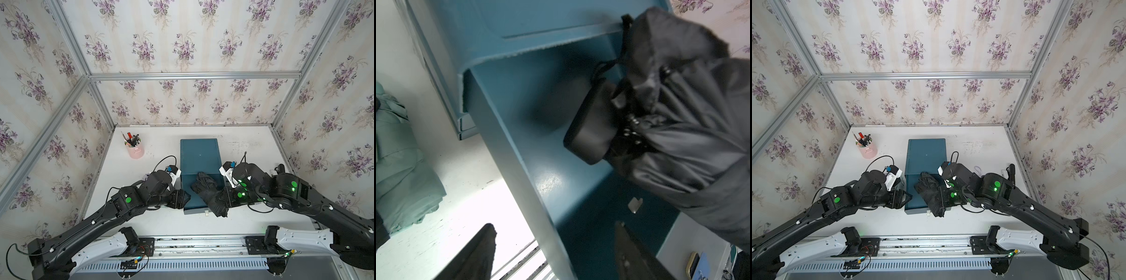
my fingertips and the mint-green folded umbrella at (x=393, y=157): how far apart?
A. 95 mm
B. 392 mm
C. 47 mm
D. 193 mm
D
